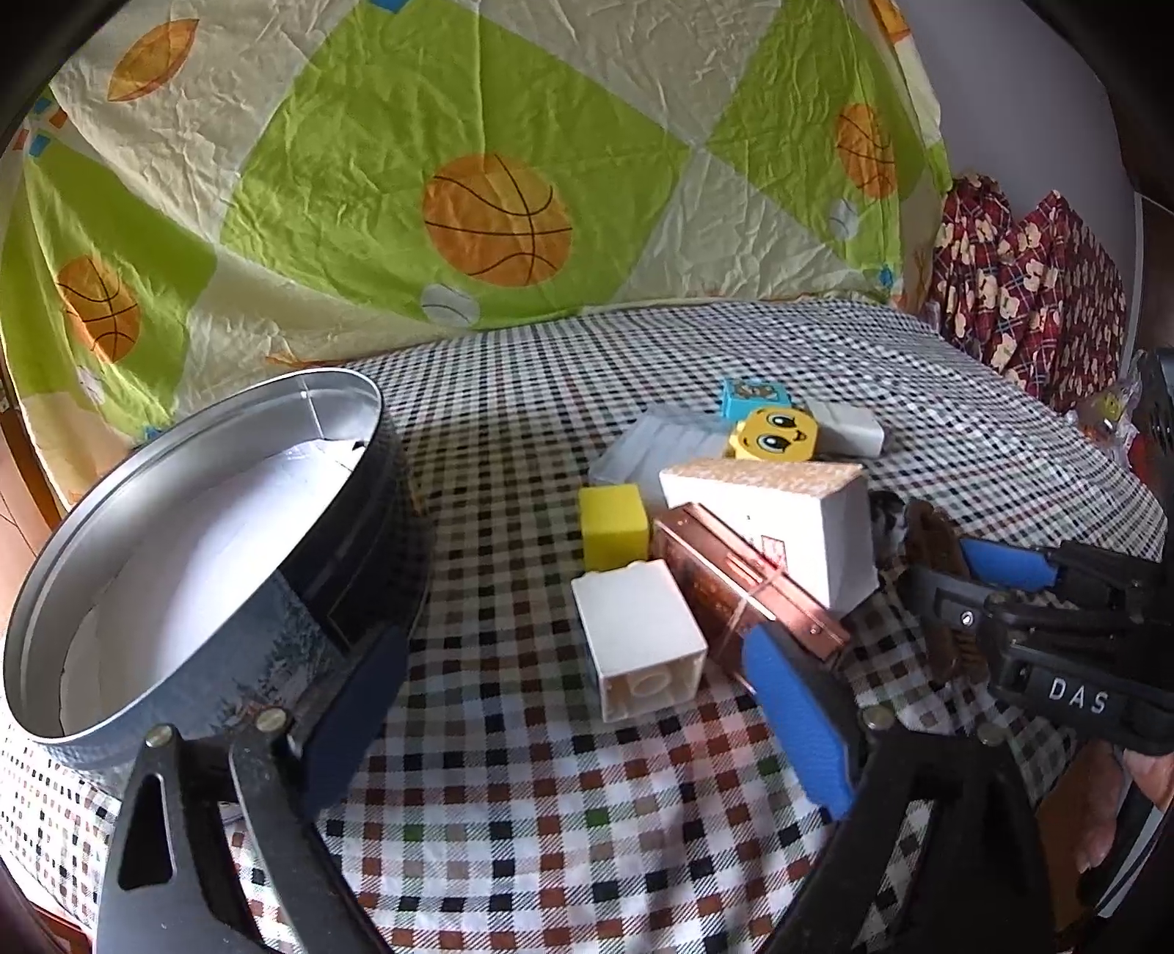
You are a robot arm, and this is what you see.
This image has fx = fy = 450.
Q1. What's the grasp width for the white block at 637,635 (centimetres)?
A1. 3.1 centimetres, roughly.

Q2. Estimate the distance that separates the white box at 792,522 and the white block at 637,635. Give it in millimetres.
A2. Around 53 millimetres, point to point.

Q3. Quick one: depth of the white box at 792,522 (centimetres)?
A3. Roughly 11.2 centimetres from the viewpoint.

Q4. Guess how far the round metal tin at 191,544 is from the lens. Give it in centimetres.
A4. The depth is 21.0 centimetres.

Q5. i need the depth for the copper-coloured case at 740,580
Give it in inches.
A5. It's about 4.7 inches away.

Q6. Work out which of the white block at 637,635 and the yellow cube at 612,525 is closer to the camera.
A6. The white block is closest.

